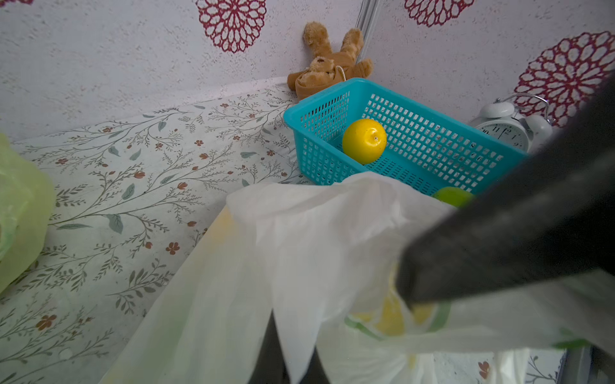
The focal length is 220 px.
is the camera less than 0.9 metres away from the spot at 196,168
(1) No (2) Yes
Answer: (2) Yes
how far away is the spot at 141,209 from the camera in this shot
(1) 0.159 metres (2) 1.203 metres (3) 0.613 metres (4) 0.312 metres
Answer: (4) 0.312 metres
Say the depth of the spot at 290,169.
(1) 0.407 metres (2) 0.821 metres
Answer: (1) 0.407 metres
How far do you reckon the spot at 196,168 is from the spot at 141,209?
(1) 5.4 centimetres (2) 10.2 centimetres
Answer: (2) 10.2 centimetres
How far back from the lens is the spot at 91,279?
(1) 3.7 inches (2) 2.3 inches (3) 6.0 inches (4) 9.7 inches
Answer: (4) 9.7 inches
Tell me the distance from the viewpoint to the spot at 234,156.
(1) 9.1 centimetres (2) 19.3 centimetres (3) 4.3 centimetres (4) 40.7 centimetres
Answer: (4) 40.7 centimetres
